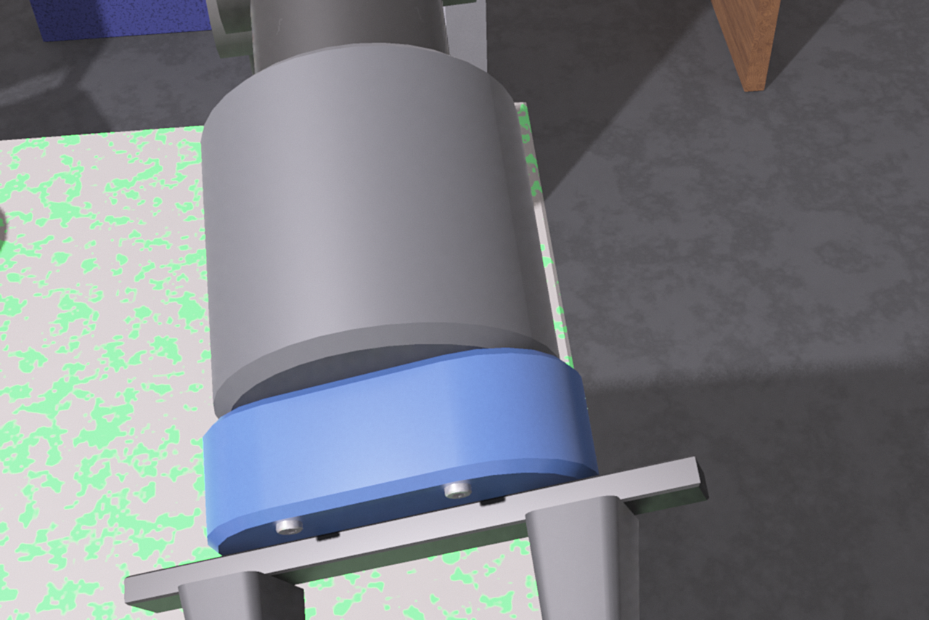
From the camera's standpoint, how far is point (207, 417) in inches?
21.62

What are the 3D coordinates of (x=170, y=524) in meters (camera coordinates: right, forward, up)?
(-0.120, 0.513, -0.088)

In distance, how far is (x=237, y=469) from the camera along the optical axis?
0.24 meters

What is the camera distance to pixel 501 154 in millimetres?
261

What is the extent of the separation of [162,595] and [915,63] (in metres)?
1.98

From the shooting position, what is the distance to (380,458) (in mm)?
232

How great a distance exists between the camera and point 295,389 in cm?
24.4

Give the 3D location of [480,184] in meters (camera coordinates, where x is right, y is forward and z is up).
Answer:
(0.003, 0.251, 0.025)

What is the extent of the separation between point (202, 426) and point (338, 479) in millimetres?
327

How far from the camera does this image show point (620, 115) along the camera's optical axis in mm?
1948

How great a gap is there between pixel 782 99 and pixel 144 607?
72.27 inches

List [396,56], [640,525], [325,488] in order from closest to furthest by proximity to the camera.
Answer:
[325,488]
[396,56]
[640,525]

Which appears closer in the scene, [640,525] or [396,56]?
[396,56]

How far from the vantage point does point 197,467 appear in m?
0.53

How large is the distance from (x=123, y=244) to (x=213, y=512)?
404 mm

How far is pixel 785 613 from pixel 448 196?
48.63 inches

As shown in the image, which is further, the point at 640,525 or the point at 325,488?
the point at 640,525

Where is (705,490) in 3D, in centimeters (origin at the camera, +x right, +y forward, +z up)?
(4.5, 23.5, -3.4)

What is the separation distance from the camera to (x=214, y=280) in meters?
0.26

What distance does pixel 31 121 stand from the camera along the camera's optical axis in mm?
1981

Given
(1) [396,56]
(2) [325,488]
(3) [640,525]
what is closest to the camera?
(2) [325,488]

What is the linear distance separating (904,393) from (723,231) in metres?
0.35
